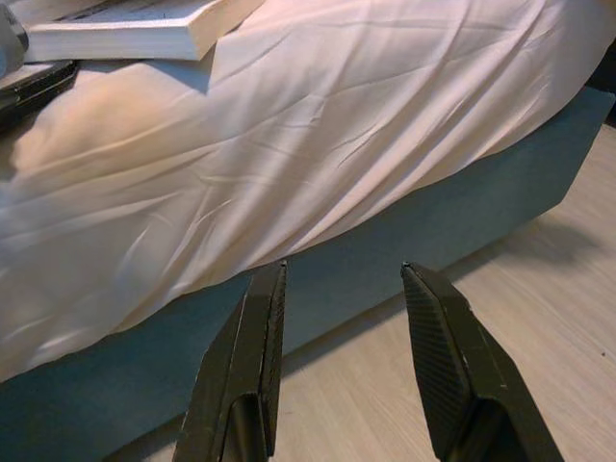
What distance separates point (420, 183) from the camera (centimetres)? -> 40.0
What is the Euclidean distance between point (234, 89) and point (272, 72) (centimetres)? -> 3.0
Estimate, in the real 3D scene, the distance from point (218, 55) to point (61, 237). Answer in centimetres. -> 15.4
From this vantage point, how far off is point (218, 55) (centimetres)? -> 25.3
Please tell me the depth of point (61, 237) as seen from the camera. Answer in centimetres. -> 24.7
